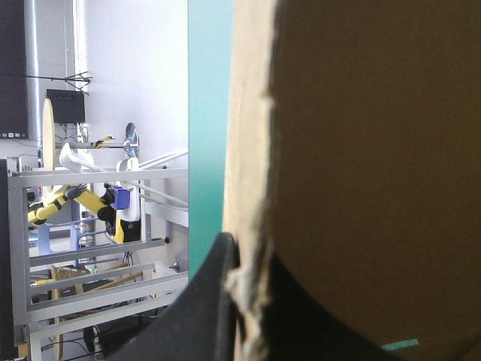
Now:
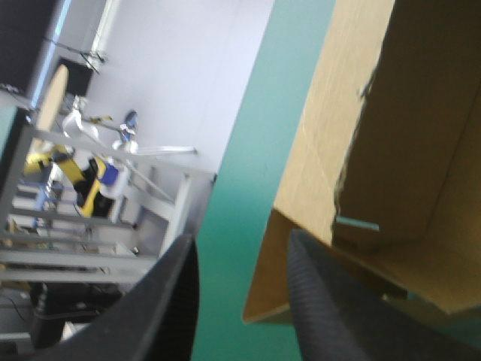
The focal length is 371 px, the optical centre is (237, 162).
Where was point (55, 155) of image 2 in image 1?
[67, 191]
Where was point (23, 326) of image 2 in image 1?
out of view
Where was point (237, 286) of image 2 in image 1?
hidden
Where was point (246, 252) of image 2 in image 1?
hidden
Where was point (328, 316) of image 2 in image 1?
on the gripper
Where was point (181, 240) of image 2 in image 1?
on the gripper
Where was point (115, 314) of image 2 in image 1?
on the gripper
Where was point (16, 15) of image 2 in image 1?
out of view
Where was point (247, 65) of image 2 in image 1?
hidden
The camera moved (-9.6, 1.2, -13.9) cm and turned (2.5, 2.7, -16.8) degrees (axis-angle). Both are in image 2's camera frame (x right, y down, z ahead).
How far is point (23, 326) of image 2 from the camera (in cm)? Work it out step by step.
In image 1: out of view, so can't triangulate
Depth by eye ≈ 304.7 cm
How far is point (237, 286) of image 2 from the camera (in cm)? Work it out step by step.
In image 1: hidden, so can't triangulate
Depth by eye ≈ 60.7 cm
